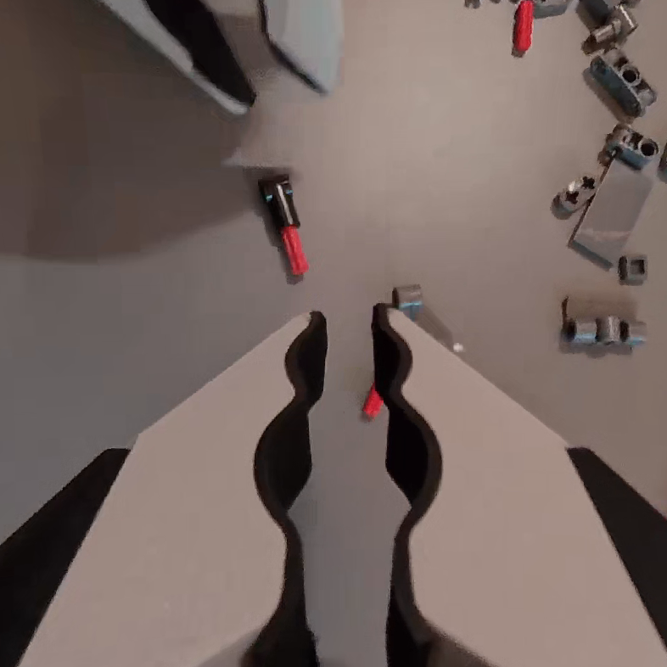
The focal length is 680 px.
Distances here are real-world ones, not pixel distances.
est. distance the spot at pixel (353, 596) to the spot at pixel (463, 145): 5.5 in
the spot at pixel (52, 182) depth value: 7.6 in
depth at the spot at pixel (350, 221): 8.1 in
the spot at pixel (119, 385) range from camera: 7.3 in
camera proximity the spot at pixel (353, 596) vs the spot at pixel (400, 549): The spot at pixel (400, 549)
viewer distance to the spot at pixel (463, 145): 8.5 in
